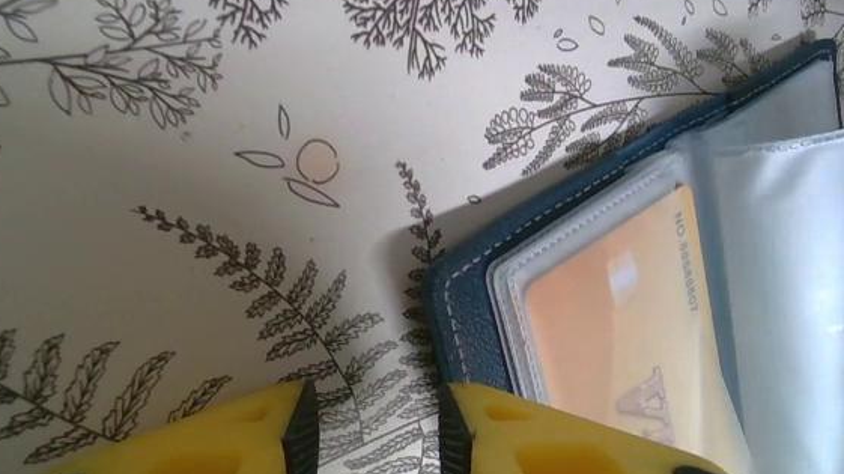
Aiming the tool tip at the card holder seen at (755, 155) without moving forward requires 8.3cm right and 2.4cm up.
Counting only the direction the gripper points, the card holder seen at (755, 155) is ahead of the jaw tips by 4.9cm.
